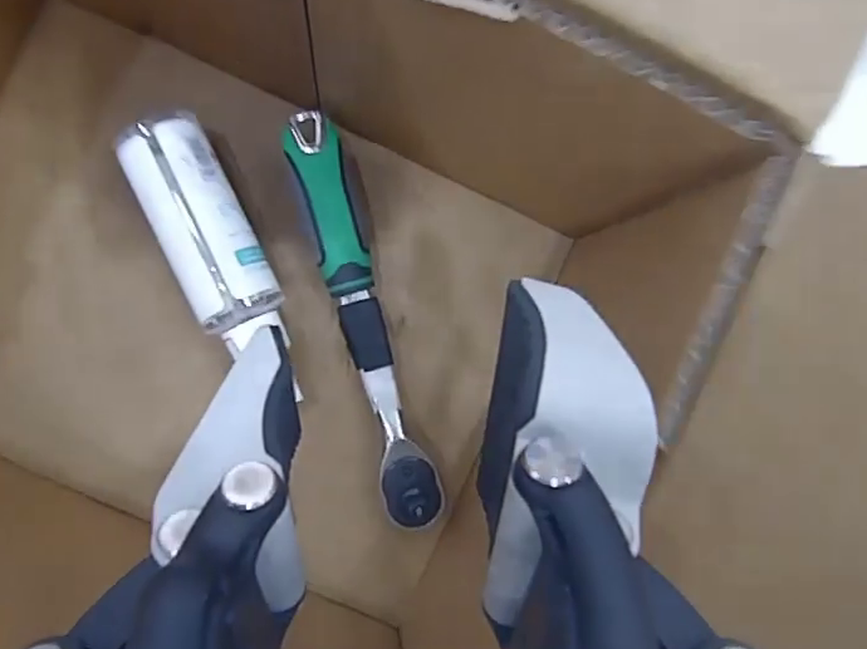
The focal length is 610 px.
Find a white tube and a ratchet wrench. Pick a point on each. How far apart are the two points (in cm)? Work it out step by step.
White tube: pixel (207, 234), depth ≈ 26.4 cm
Ratchet wrench: pixel (341, 234), depth ≈ 27.6 cm
Difference across the image ≈ 5.6 cm
Depth difference = 27.6 - 26.4 = 1.2 cm
Straight-line distance = √(difference across the image² + depth difference²) = √(5.6² + 1.2²) = 5.7 cm
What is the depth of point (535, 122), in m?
0.210
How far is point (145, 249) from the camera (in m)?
0.292
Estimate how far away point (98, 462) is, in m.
0.286
